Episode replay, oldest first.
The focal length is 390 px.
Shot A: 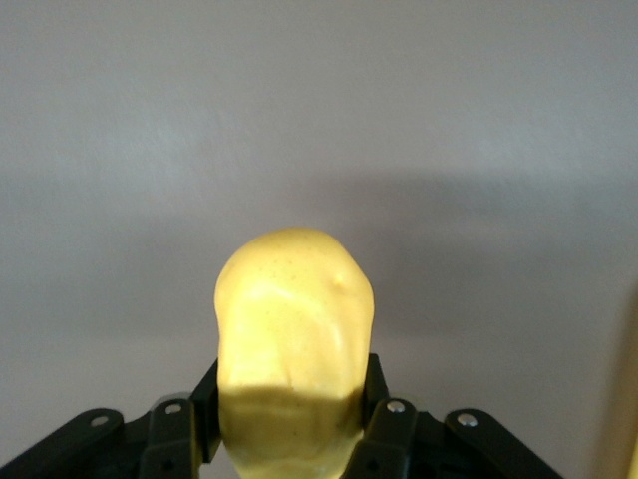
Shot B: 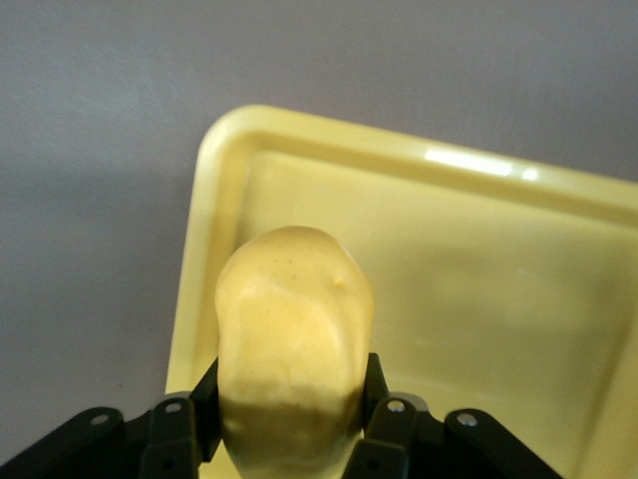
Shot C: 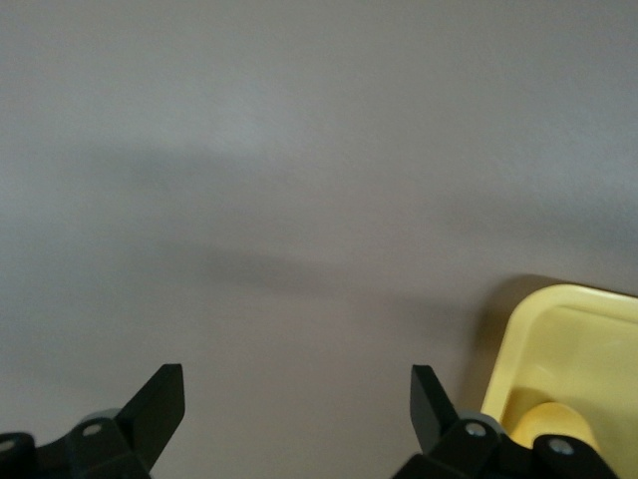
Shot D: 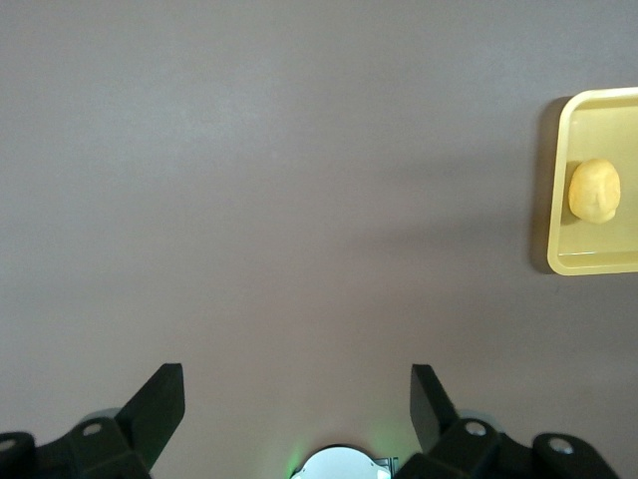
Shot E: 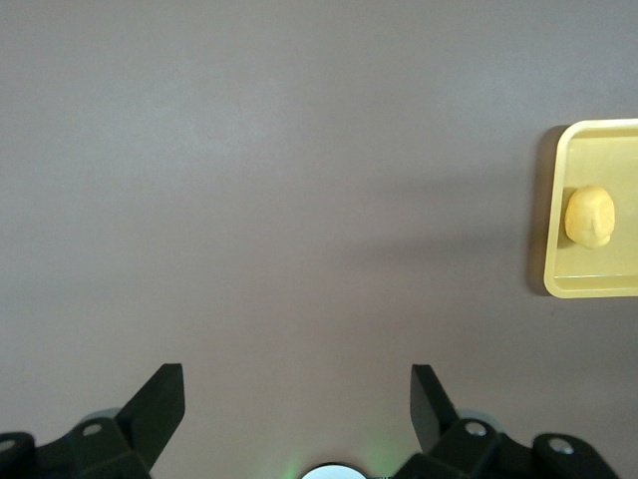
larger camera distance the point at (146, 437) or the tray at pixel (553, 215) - The tray at pixel (553, 215).
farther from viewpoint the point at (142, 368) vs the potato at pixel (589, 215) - The point at (142, 368).
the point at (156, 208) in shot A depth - 29.0 cm.
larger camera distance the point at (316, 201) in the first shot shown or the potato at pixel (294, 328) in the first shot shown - The point at (316, 201) in the first shot shown.
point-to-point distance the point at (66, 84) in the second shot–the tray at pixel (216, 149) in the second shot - 11.7 cm.
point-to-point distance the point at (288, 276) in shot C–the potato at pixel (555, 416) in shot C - 22.5 cm.
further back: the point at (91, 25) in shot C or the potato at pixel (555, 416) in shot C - The point at (91, 25) in shot C.
